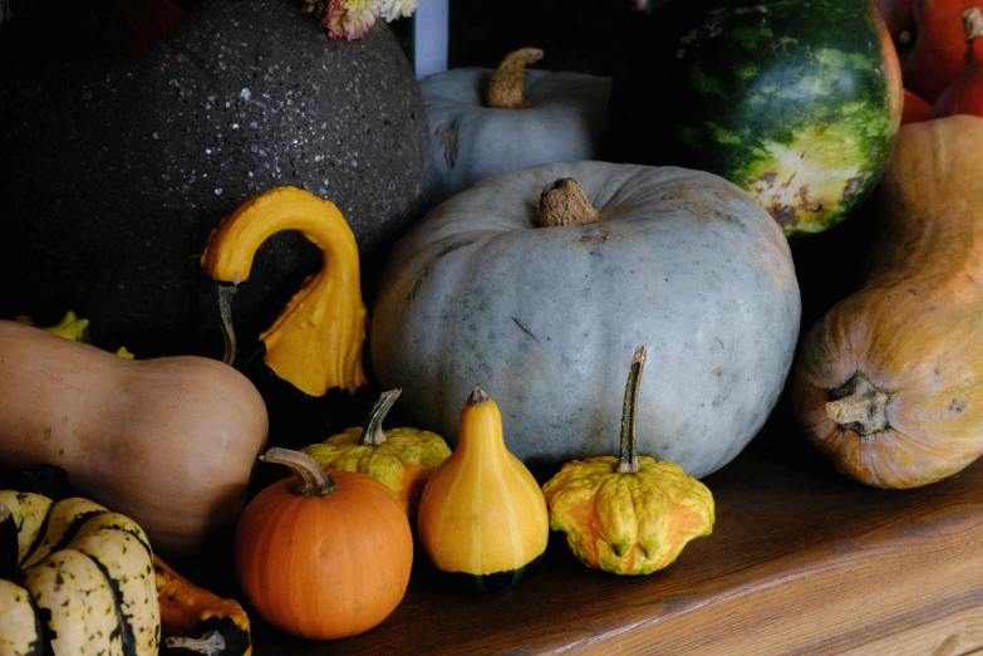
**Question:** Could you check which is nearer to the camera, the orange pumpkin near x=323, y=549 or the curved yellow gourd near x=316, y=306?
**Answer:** The orange pumpkin.

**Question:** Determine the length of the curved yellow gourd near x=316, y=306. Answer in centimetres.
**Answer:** ~13.9 cm.

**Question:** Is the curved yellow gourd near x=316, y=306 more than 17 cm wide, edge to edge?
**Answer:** No.

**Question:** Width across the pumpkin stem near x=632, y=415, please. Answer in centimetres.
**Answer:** ~0.8 cm.

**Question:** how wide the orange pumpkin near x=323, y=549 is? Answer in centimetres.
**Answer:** ~10.3 cm.

